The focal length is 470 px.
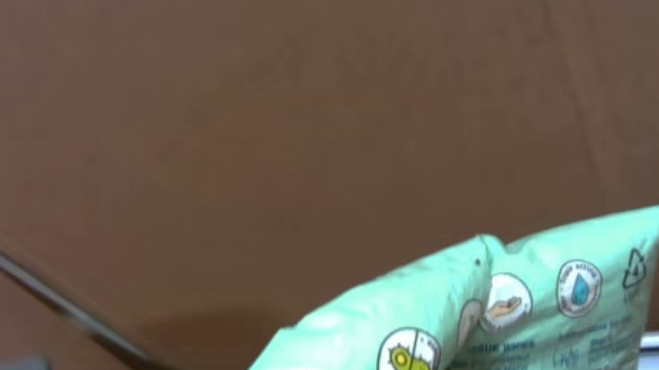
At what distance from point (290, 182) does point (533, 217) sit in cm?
18.1

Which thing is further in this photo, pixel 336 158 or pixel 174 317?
pixel 174 317

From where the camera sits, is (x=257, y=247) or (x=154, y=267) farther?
(x=154, y=267)

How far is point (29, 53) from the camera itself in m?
0.361

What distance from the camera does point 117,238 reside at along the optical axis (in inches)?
19.69

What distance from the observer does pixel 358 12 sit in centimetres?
26.2

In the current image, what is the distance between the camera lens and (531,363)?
96mm

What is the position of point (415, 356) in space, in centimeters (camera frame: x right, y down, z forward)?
(1.4, 2.8, 7.4)

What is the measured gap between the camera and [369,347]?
0.074m

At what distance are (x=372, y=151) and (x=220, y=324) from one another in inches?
13.55

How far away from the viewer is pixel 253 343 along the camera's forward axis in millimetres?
567

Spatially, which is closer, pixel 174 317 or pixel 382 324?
pixel 382 324

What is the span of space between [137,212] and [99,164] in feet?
0.188

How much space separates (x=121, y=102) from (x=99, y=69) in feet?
0.086

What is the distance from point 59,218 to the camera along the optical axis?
50.9 cm

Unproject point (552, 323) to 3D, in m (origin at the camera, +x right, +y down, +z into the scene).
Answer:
(0.048, 0.030, 0.095)

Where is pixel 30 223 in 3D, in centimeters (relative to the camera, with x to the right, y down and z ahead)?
(-31.9, 4.2, 53.3)

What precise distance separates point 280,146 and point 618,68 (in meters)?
0.219

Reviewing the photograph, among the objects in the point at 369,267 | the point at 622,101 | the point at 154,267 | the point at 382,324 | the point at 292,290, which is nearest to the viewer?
the point at 382,324

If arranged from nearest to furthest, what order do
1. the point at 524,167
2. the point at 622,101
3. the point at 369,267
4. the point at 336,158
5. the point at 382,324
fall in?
1. the point at 382,324
2. the point at 622,101
3. the point at 524,167
4. the point at 336,158
5. the point at 369,267

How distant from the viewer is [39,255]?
1.904 feet

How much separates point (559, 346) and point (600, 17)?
0.637ft

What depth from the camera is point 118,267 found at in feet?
1.770
